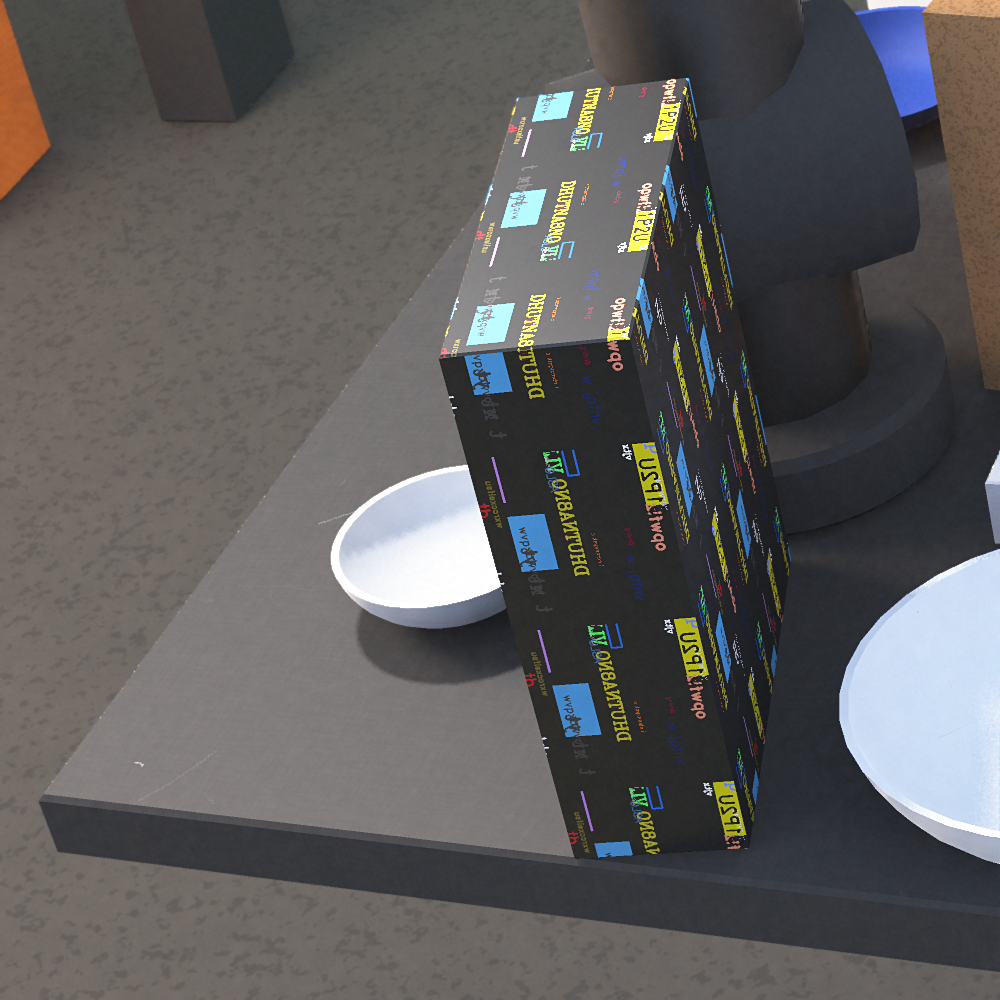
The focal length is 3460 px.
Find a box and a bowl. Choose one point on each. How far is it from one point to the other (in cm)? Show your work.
Box: at (623, 468), depth ≈ 109.8 cm
Bowl: at (420, 554), depth ≈ 136.4 cm
Gap in the image plane ≈ 7.7 cm
Depth gap = 136.4 - 109.8 = 26.6 cm
Total distance = √(gap in the image plane² + depth gap²) = √(7.7² + 26.6²) = 27.7 cm
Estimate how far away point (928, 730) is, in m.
1.191
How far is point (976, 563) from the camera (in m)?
1.211
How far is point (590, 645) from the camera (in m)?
1.143
